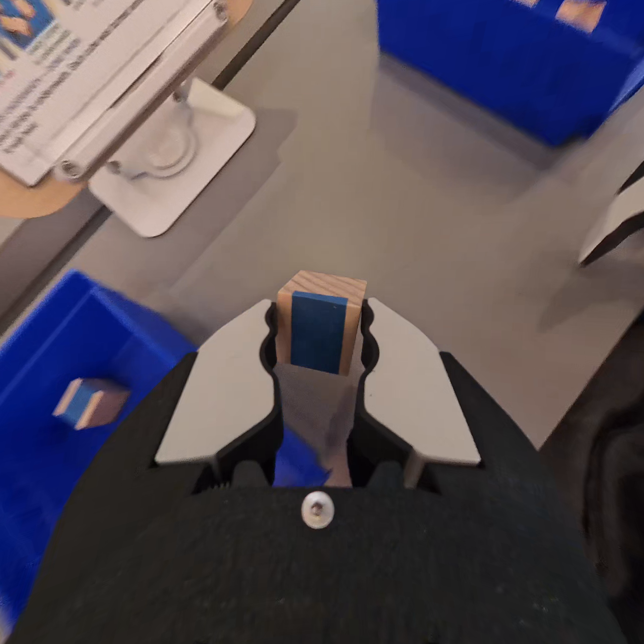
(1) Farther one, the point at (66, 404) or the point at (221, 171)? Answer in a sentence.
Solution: From the camera's viewpoint, the farther of the point at (66, 404) and the point at (221, 171) is the point at (221, 171).
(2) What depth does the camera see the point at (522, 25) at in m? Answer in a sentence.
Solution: The range from the camera to the point at (522, 25) is 0.237 metres.
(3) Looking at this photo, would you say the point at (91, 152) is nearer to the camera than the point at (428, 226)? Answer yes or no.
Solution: Yes
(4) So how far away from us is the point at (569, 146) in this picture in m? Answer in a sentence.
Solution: The depth of the point at (569, 146) is 0.301 metres.
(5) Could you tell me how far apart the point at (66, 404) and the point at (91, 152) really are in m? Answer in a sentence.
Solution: In the real scene, the point at (66, 404) and the point at (91, 152) are separated by 0.249 metres, point to point.
